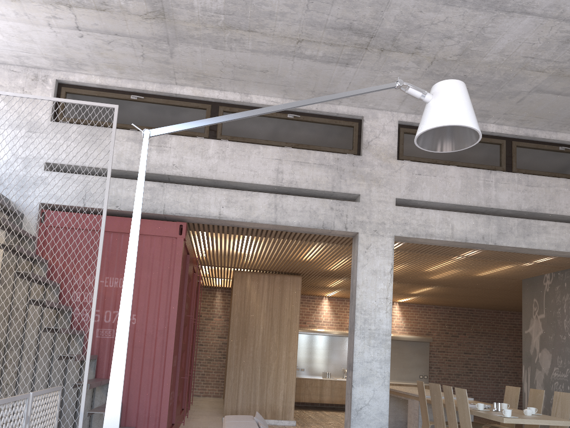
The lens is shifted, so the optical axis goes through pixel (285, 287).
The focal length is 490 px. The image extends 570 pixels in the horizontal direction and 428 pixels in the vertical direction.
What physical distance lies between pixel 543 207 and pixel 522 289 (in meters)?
2.94

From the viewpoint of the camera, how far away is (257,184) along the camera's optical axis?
6859mm

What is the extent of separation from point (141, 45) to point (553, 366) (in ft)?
27.5

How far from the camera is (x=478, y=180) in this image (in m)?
7.25

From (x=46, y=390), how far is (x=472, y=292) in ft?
32.9

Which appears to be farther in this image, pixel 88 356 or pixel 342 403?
pixel 342 403

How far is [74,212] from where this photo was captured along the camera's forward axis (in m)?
6.91

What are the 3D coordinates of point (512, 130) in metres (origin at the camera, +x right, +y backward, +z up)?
(3.46, -7.42, 2.39)

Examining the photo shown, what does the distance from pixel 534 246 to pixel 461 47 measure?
124 inches

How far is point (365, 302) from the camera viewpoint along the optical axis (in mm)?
6803

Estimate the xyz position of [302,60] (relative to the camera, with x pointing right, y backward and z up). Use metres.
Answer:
(0.22, -6.10, 2.84)

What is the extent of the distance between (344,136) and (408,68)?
137 centimetres

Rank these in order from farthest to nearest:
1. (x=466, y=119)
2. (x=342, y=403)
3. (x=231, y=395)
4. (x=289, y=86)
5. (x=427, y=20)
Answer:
(x=342, y=403), (x=231, y=395), (x=289, y=86), (x=427, y=20), (x=466, y=119)

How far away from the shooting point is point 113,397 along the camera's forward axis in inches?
103

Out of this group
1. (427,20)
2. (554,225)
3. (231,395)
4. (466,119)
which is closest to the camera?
(466,119)

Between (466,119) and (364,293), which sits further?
(364,293)

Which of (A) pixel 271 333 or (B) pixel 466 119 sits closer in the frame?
(B) pixel 466 119

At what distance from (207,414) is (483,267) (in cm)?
629

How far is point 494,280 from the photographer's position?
10107mm

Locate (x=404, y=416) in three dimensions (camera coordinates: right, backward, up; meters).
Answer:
(2.55, -10.43, -2.74)

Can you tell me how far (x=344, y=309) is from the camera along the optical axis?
1485 cm

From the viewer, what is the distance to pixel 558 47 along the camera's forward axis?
5.54 meters

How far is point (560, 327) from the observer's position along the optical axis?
8.64 meters
